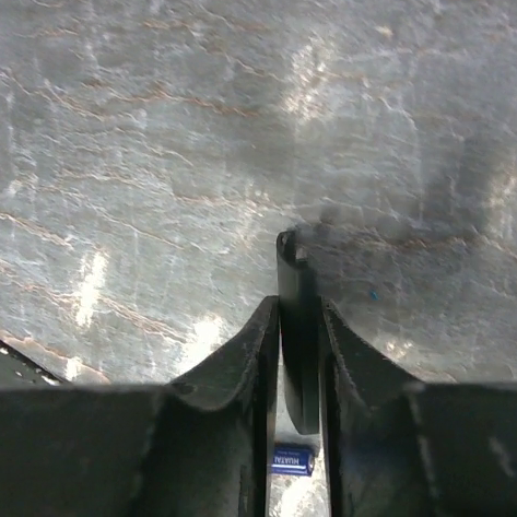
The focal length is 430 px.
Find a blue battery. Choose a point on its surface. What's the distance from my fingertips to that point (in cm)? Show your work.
Where the fingertips would meet: pixel (295, 307), depth ≈ 14.9 cm
Blue battery: pixel (290, 459), depth ≈ 17.3 cm
Ahead = object depth − fingertip depth = 17.3 − 14.9 = 2.4 cm
Right of the fingertips ≈ -0.3 cm
Down from the fingertips ≈ 6.5 cm
Total distance = √(ahead² + right² + down²) = √(2.4² + (-0.3)² + 6.5²) = 6.9 cm
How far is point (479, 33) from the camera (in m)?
0.113
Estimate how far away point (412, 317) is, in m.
0.144
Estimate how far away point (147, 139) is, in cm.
15.3
